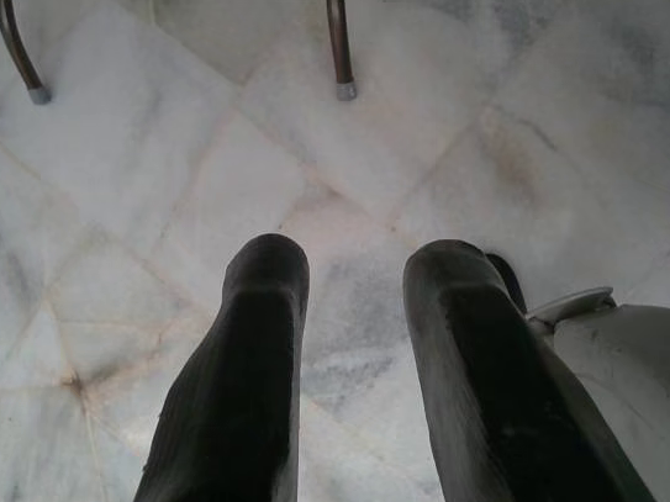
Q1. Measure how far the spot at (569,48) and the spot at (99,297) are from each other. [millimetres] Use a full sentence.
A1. The spot at (569,48) and the spot at (99,297) are 673 millimetres apart.

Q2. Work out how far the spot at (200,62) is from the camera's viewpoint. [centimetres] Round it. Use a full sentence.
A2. The range from the camera to the spot at (200,62) is 64 centimetres.

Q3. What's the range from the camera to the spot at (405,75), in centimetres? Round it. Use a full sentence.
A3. Seen from the camera, the spot at (405,75) lies at a depth of 61 centimetres.

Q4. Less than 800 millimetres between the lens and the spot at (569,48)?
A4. Yes

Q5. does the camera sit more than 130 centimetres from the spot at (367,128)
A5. No

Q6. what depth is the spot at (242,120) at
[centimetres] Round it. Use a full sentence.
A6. From the lens, the spot at (242,120) is about 64 centimetres away.

